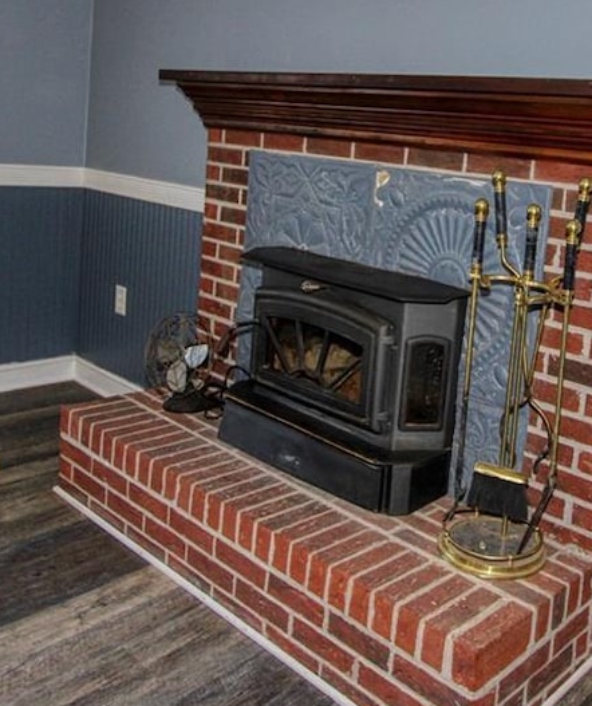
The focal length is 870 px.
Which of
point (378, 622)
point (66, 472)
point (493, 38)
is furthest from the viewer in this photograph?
point (66, 472)

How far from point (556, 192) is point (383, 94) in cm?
51

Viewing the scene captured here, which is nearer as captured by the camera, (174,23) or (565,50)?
(565,50)

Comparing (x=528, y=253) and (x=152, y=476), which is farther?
(x=152, y=476)

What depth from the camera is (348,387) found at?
2.49 metres

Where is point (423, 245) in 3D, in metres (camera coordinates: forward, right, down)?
(2.39, 0.35, -0.30)

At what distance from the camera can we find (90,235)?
3.86 metres

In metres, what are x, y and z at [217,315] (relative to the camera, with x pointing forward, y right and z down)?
(3.08, -0.28, -0.13)

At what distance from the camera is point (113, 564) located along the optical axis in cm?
251

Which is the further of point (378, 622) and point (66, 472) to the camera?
point (66, 472)

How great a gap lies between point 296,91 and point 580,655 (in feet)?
5.43

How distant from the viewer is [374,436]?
91.5 inches

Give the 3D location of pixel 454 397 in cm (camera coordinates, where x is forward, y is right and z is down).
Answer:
(234, 42, 12)

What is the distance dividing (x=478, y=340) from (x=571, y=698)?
2.87 ft

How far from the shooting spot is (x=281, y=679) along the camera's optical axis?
82.0 inches

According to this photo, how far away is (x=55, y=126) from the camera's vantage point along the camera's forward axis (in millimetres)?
3702

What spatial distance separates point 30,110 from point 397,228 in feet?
6.33

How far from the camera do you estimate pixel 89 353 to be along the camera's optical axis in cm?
395

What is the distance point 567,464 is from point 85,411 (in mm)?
1488

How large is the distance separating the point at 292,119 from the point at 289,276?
484mm

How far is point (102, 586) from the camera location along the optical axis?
240 cm

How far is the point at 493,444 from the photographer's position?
2.32m

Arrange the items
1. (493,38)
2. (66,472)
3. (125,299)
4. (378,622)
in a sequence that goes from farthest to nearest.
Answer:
1. (125,299)
2. (66,472)
3. (493,38)
4. (378,622)
